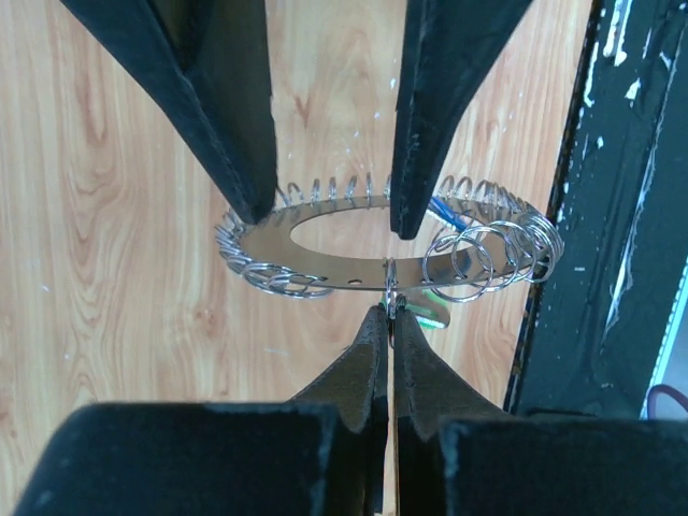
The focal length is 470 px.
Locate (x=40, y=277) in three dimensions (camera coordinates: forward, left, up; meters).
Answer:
(0.420, 0.254, -0.017)

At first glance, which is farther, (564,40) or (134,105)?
(134,105)

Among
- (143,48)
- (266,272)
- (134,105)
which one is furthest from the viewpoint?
(134,105)

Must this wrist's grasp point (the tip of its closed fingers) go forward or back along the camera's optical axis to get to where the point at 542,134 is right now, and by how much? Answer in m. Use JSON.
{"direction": "forward", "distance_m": 0.201}

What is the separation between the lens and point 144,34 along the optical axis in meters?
0.066

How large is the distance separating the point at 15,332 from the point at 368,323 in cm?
42.8

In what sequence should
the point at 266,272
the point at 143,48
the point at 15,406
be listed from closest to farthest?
the point at 143,48 → the point at 266,272 → the point at 15,406

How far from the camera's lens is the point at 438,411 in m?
0.073

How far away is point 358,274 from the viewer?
0.484 feet

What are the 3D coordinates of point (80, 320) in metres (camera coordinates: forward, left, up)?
(0.428, 0.227, -0.055)

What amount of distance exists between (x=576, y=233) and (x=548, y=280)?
1.79 inches

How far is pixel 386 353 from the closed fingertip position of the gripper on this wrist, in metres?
0.043

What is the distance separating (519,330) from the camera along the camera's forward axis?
0.397 m

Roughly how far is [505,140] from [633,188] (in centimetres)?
11.4

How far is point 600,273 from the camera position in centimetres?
37.4

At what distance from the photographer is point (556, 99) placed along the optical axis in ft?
1.121

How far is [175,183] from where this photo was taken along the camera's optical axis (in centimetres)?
38.6

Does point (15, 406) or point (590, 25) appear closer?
point (590, 25)

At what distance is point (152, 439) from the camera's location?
3.4 centimetres

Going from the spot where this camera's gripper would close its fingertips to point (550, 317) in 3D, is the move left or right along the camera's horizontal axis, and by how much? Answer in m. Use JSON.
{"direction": "right", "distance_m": 0.166}

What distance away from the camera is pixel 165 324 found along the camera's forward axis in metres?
0.422

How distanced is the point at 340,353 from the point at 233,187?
0.337 metres

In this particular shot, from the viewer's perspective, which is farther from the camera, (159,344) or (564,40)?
(159,344)

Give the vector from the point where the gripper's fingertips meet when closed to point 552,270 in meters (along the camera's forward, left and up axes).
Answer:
(0.199, -0.147, 0.009)

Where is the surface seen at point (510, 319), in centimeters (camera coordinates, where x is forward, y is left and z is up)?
(39.5, -14.6, -5.5)

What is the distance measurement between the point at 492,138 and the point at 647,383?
26.9 centimetres

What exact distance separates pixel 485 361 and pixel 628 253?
15.4cm
